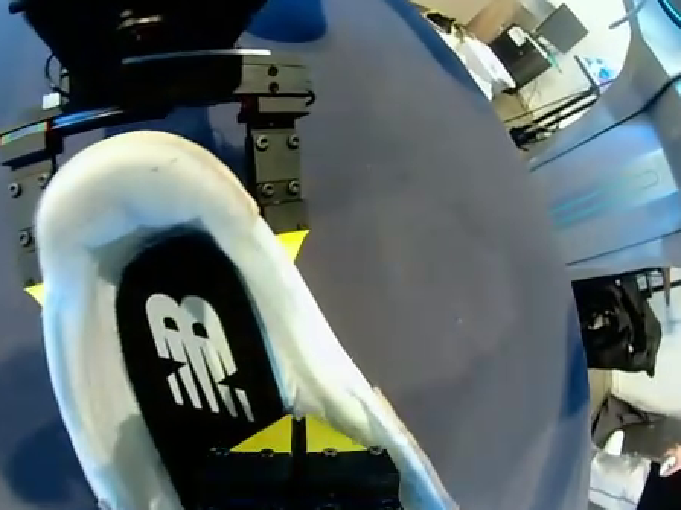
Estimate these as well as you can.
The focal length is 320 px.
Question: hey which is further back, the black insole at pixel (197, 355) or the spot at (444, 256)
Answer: The spot at (444, 256).

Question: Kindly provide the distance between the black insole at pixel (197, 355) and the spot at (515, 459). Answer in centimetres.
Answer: 28.8cm.

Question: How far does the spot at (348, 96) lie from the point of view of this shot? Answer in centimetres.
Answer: 24.3cm.

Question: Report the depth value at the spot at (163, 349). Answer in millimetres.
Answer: 107mm.

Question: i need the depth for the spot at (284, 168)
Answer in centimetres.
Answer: 13.1cm.

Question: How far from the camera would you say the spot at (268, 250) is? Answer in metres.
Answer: 0.085m.

